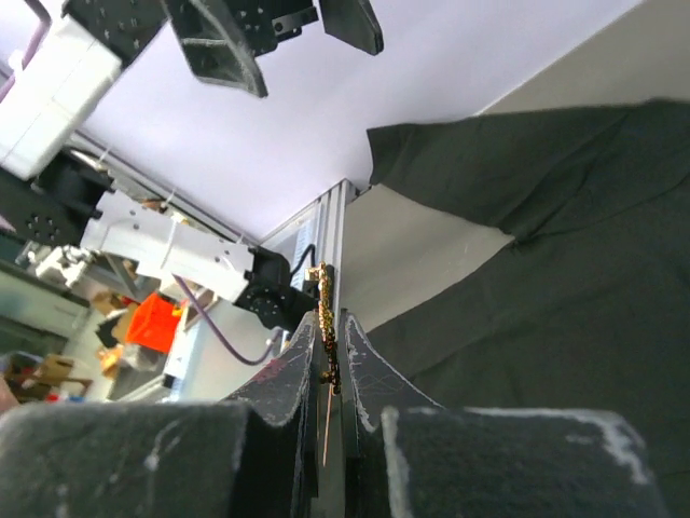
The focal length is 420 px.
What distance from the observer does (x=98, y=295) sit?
4.17 m

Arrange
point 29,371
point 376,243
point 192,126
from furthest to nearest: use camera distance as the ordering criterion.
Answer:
point 29,371 > point 192,126 > point 376,243

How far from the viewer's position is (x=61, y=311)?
466.8 cm

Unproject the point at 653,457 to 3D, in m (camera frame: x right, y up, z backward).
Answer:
(0.213, -0.134, -0.288)

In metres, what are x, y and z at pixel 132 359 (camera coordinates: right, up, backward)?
(-1.668, -0.762, -3.288)

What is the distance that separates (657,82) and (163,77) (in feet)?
2.26

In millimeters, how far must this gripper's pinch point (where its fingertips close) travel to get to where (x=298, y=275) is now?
641

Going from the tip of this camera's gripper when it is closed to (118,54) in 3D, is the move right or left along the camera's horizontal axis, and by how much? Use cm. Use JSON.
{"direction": "left", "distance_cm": 17.9}

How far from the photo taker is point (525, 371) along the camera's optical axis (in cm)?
38.2

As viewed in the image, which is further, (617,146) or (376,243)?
(376,243)

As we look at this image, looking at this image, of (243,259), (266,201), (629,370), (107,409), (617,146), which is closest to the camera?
(107,409)

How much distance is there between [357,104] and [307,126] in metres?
0.10

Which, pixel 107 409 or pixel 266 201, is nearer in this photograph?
pixel 107 409

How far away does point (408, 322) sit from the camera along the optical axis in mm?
522

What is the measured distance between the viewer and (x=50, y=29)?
327 mm

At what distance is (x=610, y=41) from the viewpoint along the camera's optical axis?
509 millimetres

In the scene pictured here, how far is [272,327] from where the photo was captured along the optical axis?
60.8cm

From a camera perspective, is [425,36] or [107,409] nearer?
[107,409]

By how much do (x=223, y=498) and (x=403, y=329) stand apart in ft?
1.64

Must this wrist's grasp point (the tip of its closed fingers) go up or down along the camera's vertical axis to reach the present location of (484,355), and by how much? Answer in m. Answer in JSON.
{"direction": "down", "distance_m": 0.072}

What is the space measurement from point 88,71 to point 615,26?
58.8cm

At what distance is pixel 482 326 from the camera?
0.44 meters

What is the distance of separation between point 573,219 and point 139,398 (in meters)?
0.99

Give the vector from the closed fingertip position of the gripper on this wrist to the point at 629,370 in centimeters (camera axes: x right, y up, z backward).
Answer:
(22.4, -6.4, -17.5)

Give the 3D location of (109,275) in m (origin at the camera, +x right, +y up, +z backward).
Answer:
(-2.144, -0.119, -3.820)

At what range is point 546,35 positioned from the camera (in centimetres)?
60.7

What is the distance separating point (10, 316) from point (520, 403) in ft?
17.69
